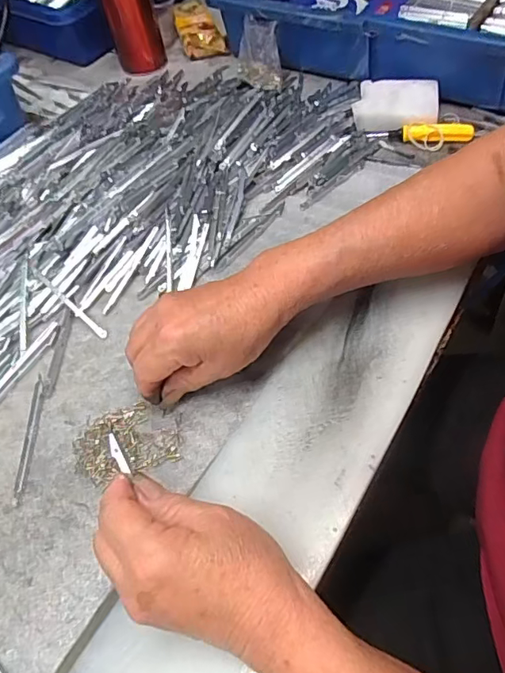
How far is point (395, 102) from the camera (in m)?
0.523
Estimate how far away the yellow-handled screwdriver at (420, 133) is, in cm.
51.5
